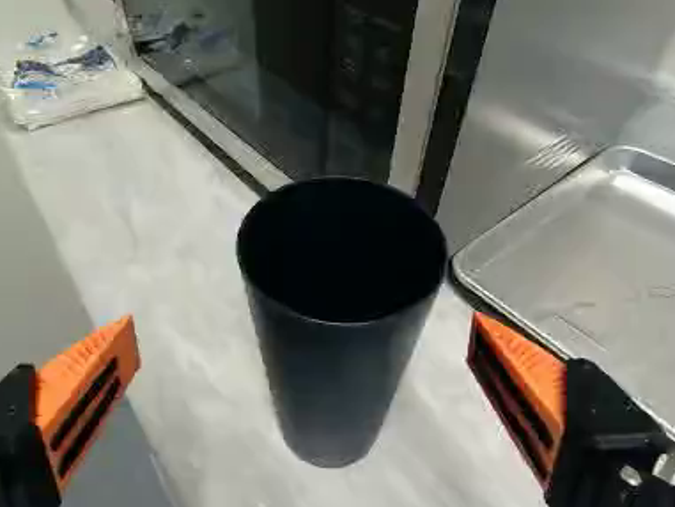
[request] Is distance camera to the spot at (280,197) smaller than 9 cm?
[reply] No.
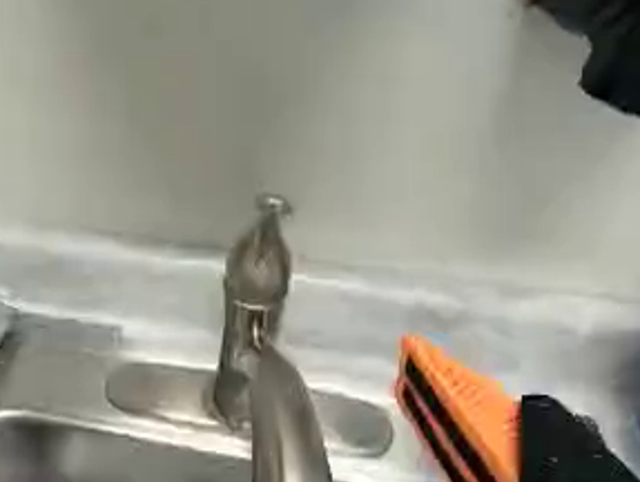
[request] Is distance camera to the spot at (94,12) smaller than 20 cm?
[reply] No.
